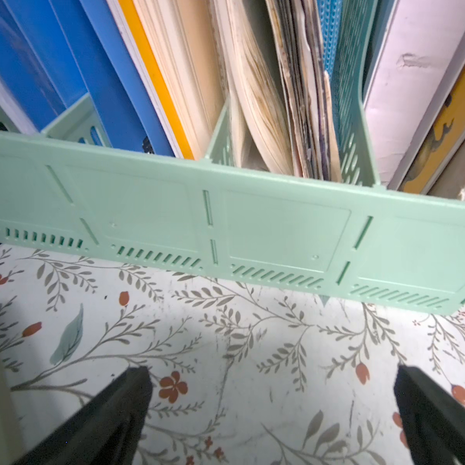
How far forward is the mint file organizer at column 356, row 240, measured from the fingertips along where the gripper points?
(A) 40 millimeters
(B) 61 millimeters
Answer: B
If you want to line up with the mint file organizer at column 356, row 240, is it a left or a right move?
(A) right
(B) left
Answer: A
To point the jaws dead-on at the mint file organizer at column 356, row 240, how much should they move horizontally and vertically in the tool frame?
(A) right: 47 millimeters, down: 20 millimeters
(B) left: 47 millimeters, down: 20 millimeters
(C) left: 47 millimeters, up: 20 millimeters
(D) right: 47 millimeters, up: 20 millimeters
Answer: D
